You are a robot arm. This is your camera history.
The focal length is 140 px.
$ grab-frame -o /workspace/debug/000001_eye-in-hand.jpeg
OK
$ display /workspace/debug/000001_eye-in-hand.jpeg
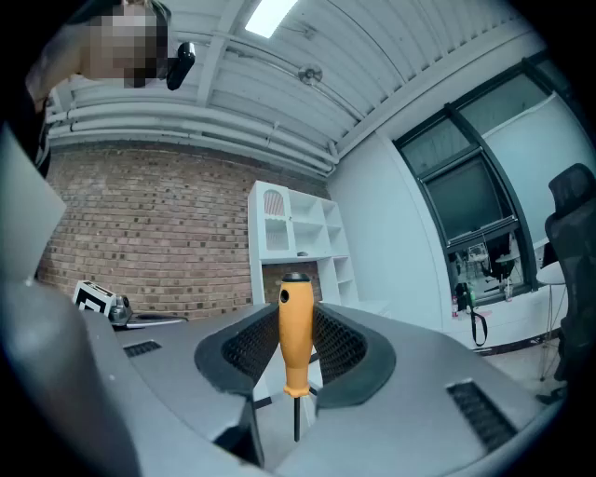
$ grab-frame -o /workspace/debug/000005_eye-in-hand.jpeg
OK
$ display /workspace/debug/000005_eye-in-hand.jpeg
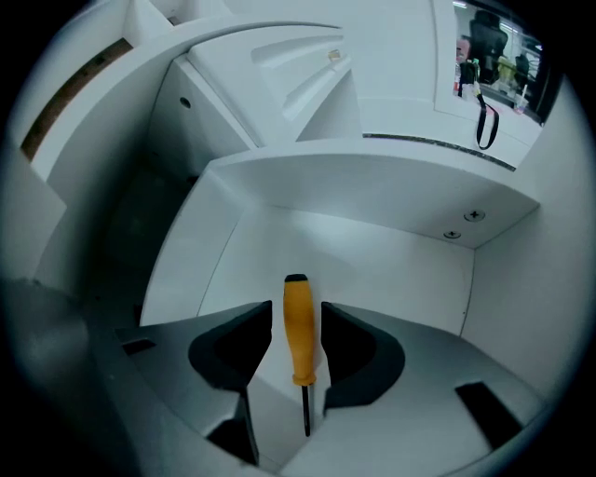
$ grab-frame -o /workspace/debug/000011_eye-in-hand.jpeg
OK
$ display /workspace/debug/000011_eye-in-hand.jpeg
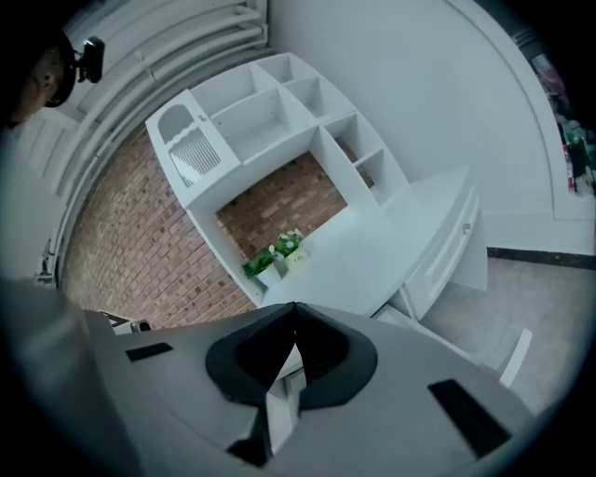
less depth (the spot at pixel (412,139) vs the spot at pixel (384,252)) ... the spot at pixel (384,252)
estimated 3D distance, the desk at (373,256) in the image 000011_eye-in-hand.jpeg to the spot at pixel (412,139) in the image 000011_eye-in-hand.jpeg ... 35.5 inches
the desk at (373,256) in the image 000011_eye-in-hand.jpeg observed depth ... 14.3 inches
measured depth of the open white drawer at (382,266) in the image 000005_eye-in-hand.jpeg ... 4.6 inches
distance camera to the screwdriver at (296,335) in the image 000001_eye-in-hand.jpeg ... 3.9 inches
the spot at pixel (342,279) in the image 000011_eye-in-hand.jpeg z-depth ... 14.5 inches
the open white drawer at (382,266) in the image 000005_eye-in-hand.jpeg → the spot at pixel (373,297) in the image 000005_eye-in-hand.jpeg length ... 1.2 inches
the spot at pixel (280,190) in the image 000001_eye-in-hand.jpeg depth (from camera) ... 47.7 inches
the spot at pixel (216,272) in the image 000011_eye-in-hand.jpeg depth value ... 31.8 inches
